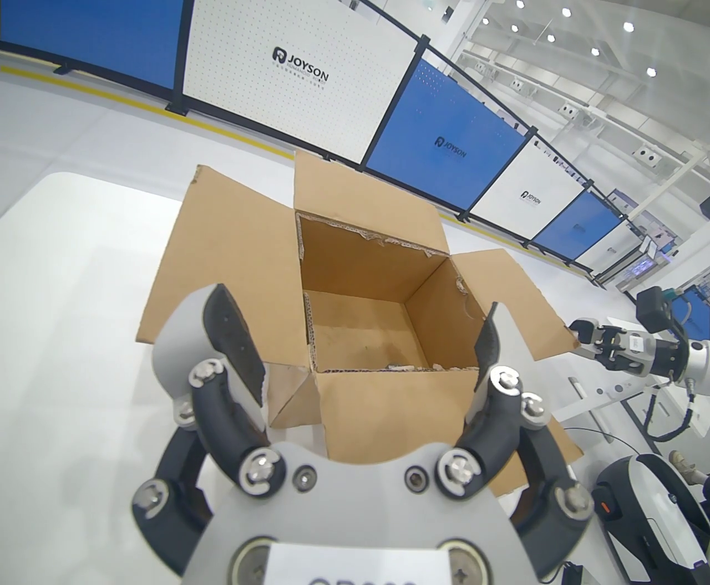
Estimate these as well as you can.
Would you say the box @ (359,287) sits under 20 centimetres away from the camera? Reply YES or NO. NO.
How far from the camera would you say the spot at pixel (438,86) is in cm? I'd say 206 centimetres.
Give me the depth of the spot at pixel (383,45). [cm] Estimated at 179 centimetres.
How far is the spot at pixel (506,181) from the box @ (359,287) in cm? I get 310 centimetres.
